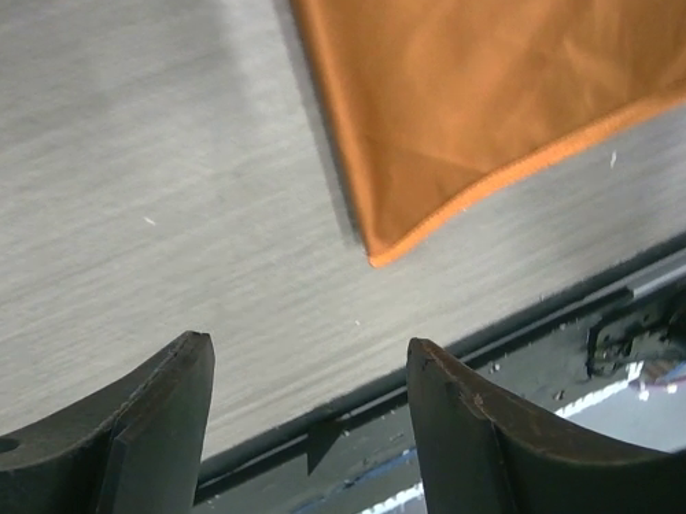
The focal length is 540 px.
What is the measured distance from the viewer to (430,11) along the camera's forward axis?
0.250 metres

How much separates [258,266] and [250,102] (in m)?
0.087

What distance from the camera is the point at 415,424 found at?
0.454ft

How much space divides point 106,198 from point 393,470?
319mm

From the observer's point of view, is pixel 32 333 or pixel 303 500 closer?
pixel 32 333

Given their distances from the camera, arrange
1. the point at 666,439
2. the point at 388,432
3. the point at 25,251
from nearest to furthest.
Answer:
the point at 25,251 → the point at 388,432 → the point at 666,439

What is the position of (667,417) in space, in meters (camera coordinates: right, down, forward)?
(0.360, 0.179, 0.602)

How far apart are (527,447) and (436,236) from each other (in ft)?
0.855

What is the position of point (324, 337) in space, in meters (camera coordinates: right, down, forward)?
(-0.012, 0.050, 0.331)

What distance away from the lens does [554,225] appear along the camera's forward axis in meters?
0.364

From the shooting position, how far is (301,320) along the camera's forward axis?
316mm

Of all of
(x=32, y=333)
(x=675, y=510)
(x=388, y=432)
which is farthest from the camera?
(x=388, y=432)

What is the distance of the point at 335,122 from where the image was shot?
0.845ft

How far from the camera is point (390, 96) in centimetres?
26.3

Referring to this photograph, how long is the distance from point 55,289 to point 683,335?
18.44 inches

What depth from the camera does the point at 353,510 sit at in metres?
0.442

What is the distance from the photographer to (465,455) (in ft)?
0.306

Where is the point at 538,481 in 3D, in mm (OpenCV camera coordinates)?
(23, 27, 64)

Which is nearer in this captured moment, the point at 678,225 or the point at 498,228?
the point at 498,228

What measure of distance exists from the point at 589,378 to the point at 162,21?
0.445 meters

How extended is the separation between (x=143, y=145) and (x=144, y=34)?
0.045 metres

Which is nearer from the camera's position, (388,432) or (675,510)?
(675,510)

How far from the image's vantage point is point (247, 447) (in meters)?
0.358
